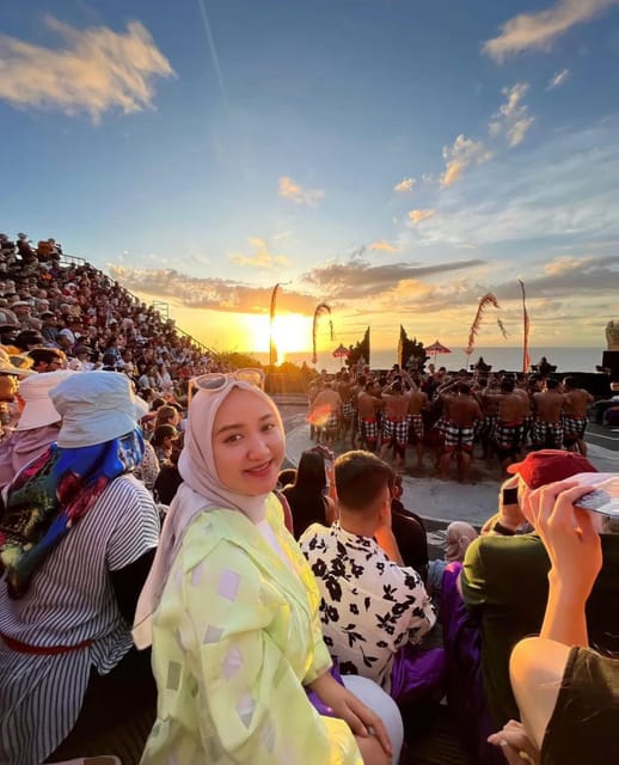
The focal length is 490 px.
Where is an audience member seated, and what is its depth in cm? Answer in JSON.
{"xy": [241, 607], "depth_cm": 83.4}
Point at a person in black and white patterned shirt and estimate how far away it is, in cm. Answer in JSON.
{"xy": [372, 585], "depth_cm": 139.2}
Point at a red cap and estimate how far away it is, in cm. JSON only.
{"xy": [550, 466], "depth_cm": 121.4}
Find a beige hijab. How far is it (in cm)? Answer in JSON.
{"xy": [195, 497], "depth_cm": 102.1}
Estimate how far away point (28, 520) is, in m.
1.15
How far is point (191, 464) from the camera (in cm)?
106.4
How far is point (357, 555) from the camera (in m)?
1.43
